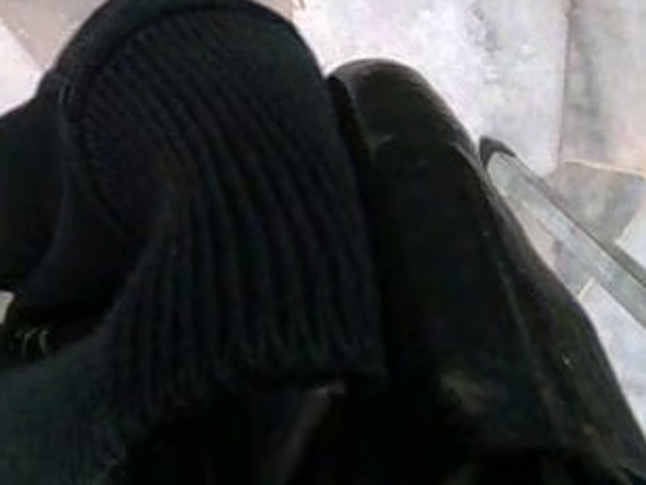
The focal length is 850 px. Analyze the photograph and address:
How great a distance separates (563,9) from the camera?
84.6 cm

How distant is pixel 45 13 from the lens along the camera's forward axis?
686 millimetres

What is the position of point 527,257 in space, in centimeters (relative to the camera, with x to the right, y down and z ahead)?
(1.6, 0.1, 7.1)

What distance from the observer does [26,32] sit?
2.230ft

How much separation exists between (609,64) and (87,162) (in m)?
0.855

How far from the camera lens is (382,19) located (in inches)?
30.88

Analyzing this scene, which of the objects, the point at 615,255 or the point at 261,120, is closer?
the point at 261,120

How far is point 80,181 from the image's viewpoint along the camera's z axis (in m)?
0.070

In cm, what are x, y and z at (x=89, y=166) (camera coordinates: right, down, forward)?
(-1.9, -0.6, 6.9)

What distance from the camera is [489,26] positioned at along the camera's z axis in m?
0.819

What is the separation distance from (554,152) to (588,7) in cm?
15.3

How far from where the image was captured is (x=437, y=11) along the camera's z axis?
803mm

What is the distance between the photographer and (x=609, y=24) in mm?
860

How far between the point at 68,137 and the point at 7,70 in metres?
0.660
